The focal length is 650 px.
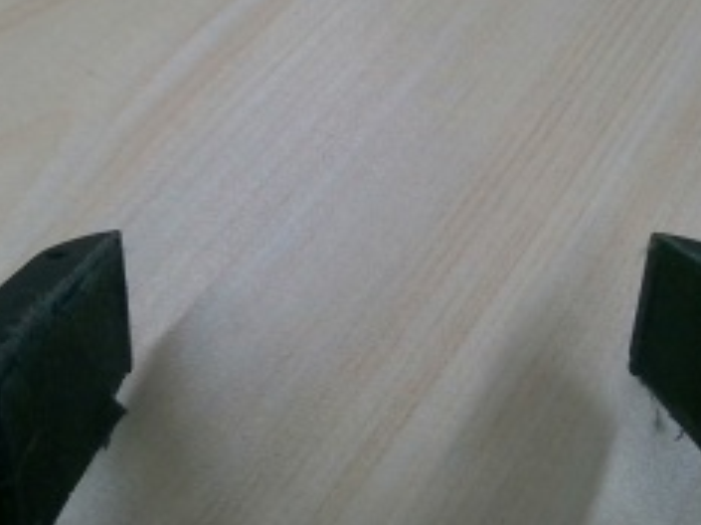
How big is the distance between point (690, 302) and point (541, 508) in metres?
0.042

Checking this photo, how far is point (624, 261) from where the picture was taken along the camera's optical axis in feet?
0.406

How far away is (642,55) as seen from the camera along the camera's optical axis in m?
0.145

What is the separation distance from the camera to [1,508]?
0.064 m

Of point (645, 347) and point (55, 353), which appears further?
point (645, 347)

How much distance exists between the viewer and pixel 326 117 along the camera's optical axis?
13.3 cm

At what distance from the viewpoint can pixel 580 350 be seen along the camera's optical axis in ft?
0.381

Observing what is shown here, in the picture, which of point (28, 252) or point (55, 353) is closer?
point (55, 353)

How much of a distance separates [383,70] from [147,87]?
50 mm

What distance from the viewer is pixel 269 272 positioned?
0.118 meters

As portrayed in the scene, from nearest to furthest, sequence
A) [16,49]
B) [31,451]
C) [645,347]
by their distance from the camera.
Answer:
[31,451]
[645,347]
[16,49]

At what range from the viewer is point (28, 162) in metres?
0.124

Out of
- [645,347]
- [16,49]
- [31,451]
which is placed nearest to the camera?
[31,451]

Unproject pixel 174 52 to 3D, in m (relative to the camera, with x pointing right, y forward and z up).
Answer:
(-0.038, 0.137, 0.046)

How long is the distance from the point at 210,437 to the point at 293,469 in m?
0.015

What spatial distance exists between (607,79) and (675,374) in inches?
3.06

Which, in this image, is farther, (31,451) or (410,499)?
(410,499)

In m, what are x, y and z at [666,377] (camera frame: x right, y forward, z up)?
(0.043, 0.090, -0.015)

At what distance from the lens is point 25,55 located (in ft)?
0.440

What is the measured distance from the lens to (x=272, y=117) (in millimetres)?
132

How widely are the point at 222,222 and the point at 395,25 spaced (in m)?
0.062

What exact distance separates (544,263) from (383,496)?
51 mm

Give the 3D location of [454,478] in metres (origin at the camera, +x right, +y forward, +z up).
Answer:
(0.017, 0.106, -0.034)
